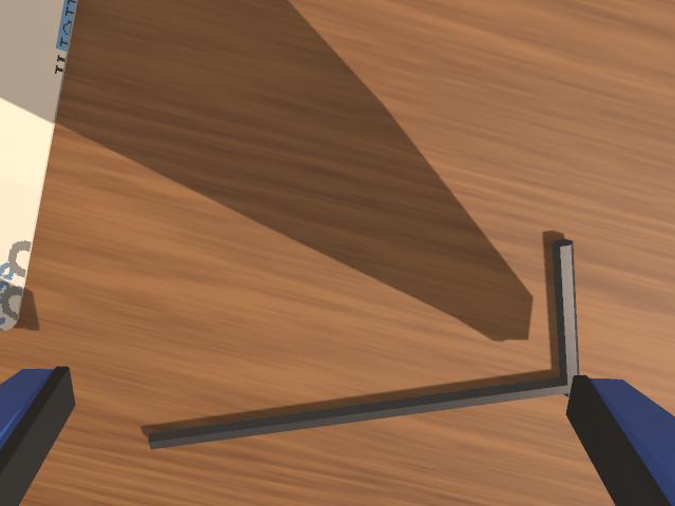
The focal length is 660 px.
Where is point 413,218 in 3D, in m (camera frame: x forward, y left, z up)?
(0.112, -0.013, 0.006)

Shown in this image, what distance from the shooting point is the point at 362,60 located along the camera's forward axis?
0.336ft

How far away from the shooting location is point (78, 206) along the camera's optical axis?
0.362 ft

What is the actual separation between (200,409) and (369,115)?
0.064 meters

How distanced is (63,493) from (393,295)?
0.263ft

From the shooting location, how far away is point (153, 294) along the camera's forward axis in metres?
0.117

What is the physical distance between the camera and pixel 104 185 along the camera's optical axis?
0.109 meters

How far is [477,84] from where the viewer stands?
0.342 ft

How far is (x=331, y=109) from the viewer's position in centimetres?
10.5

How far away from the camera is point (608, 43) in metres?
0.102

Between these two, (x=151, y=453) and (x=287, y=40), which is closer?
(x=287, y=40)

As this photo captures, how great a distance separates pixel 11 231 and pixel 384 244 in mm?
64

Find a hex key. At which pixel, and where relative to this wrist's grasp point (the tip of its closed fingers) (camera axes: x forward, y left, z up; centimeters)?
(420, 402), offset (1.4, -1.8, -0.5)

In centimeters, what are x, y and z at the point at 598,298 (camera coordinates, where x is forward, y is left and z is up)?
(11.8, -4.5, -0.8)

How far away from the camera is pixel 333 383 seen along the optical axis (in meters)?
0.124

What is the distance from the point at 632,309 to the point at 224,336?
0.072 meters
